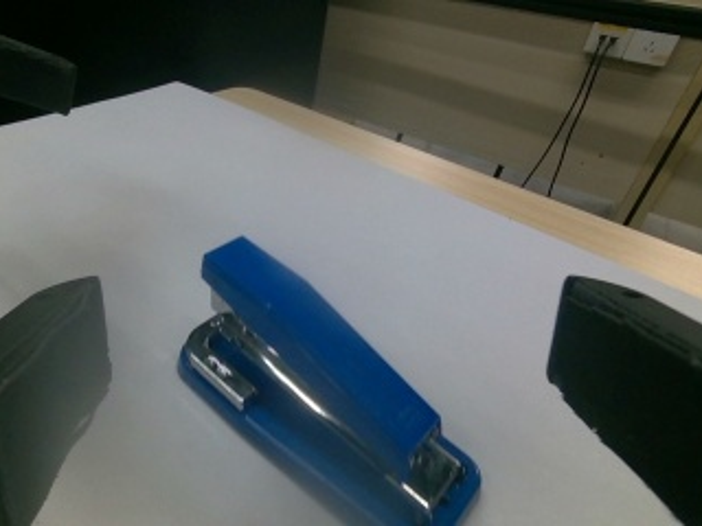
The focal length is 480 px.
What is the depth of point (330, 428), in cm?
18.1
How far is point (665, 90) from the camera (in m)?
1.098
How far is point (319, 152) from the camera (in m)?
0.420
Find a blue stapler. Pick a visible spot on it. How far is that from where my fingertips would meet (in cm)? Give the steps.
Where the fingertips would meet: pixel (322, 290), depth ≈ 11.2 cm
Blue stapler: pixel (279, 364), depth ≈ 19.5 cm
Forward = object depth - fingertip depth = 19.5 - 11.2 = 8.3 cm
Right of the fingertips ≈ -1.1 cm
Down from the fingertips ≈ 3.5 cm
Distance = √(forward² + right² + down²) = √(8.3² + (-1.1)² + 3.5²) = 9.1 cm
